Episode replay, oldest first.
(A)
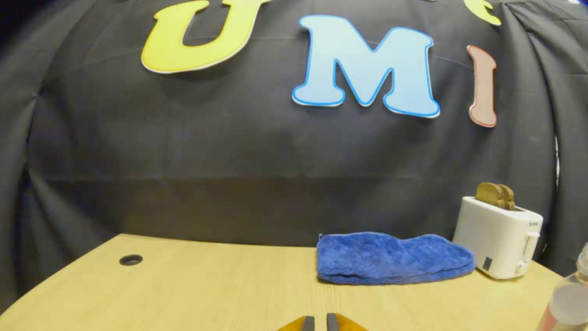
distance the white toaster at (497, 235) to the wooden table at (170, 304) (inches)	24.9
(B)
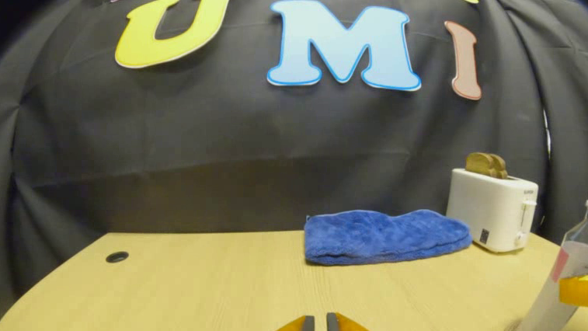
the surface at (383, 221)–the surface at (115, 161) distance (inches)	26.1
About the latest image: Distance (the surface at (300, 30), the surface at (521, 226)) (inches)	27.4
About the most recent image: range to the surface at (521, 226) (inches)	13.0
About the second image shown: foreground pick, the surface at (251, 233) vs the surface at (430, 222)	surface at (430, 222)
